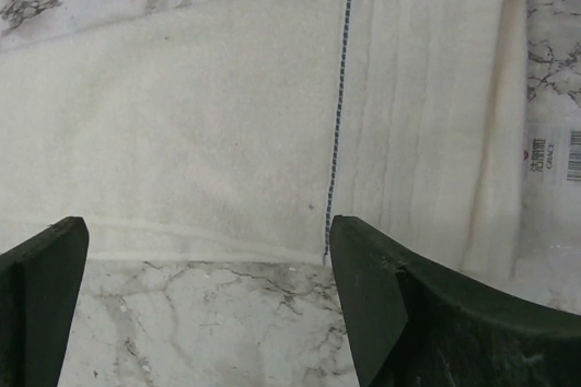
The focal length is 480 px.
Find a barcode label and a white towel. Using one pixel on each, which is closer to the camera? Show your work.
Barcode label: pixel (573, 156), depth ≈ 20.7 cm
White towel: pixel (212, 124), depth ≈ 28.9 cm
Compare the depths: 20.7 < 28.9
Closer: barcode label
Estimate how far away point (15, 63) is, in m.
0.386
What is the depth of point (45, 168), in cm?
37.8
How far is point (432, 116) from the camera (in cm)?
22.6
